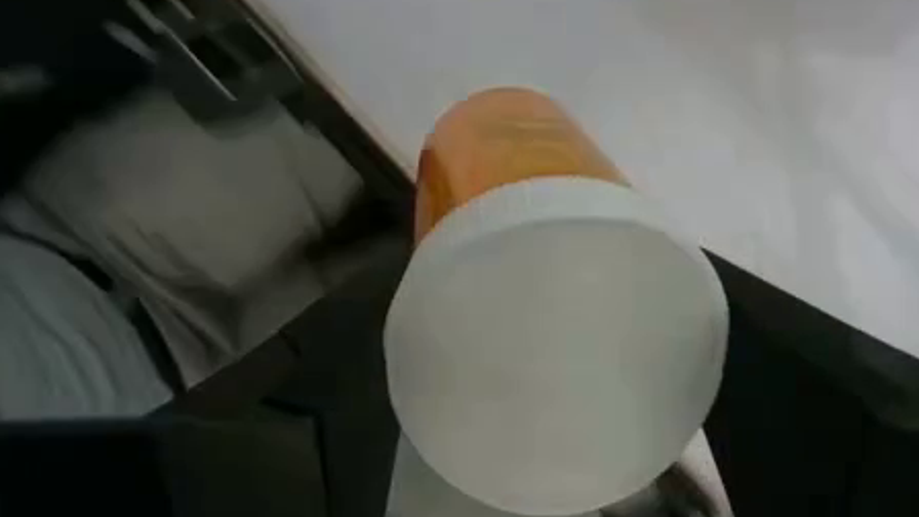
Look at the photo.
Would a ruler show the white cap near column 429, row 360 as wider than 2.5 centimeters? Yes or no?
yes

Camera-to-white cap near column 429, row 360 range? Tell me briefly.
Somewhere near 8.3 centimeters.

